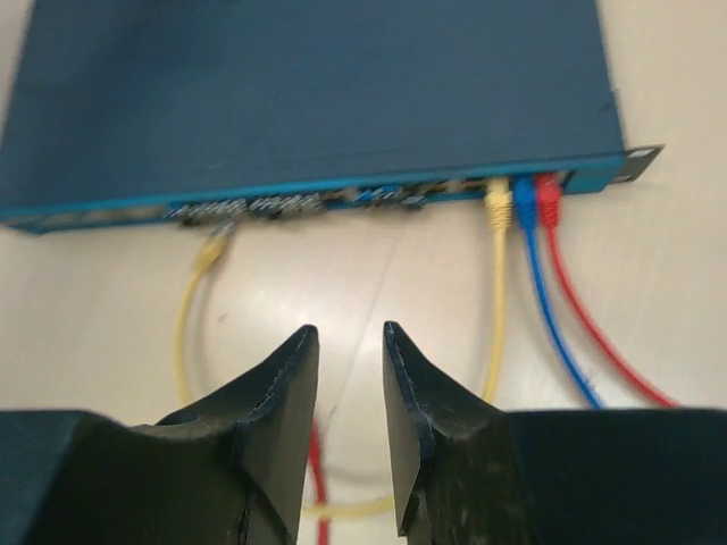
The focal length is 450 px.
From the camera's point of view, which is nearer: point 182,70 or point 629,201?
Point 629,201
From the camera's point of view, which is nearer: point 159,374 or point 439,387?
Point 439,387
From the camera's point of view, which is nearer: point 456,418 or point 461,53?
Point 456,418
Compute the depth of point 612,384 in camera coordinates. Give it in cm.
~25.9 centimeters
How far is point 182,70 away from point 461,53 in cm?
~20.3 centimeters
